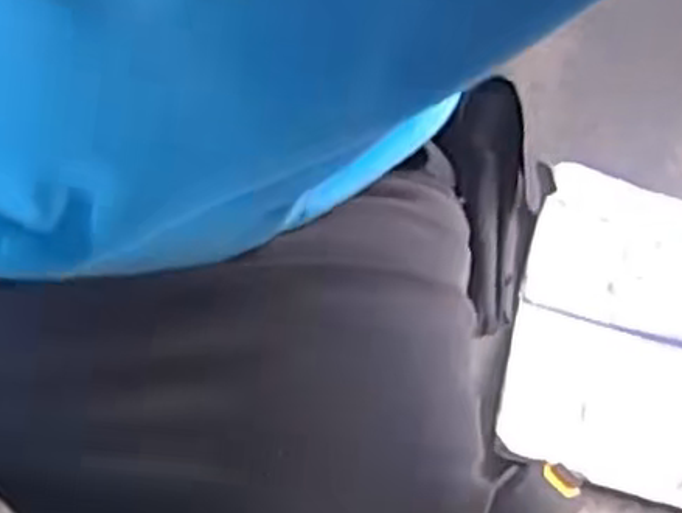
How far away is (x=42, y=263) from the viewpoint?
1.266 feet

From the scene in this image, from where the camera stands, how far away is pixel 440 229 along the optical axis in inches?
19.58

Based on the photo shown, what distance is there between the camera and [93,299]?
40.4 centimetres

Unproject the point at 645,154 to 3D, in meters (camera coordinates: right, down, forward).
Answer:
(0.288, -0.096, 0.999)

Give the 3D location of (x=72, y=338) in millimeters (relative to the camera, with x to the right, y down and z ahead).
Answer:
(-103, 31, 399)

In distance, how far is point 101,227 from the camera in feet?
1.21

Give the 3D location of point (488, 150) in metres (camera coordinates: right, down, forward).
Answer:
(0.072, -0.052, 0.515)

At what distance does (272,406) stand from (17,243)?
10.9cm

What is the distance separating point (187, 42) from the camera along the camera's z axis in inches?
12.65

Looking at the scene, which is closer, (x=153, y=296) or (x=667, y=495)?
(x=153, y=296)

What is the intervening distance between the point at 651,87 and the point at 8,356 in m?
0.78

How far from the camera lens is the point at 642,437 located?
84.1 centimetres

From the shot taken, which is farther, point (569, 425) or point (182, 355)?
point (569, 425)

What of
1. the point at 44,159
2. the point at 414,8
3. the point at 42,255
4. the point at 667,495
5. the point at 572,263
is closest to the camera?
the point at 414,8

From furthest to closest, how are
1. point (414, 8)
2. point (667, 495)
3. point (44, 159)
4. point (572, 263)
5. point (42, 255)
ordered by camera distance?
point (572, 263) > point (667, 495) > point (42, 255) > point (44, 159) > point (414, 8)

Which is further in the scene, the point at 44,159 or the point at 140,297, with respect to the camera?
the point at 140,297

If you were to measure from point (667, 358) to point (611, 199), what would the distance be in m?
0.16

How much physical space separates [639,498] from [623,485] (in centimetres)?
1.5

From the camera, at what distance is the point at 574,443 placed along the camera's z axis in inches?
33.12

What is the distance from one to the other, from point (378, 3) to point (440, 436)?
18.0 cm

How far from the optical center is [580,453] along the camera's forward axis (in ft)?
2.76

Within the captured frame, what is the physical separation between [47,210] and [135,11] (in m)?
0.09

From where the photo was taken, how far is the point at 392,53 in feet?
1.07
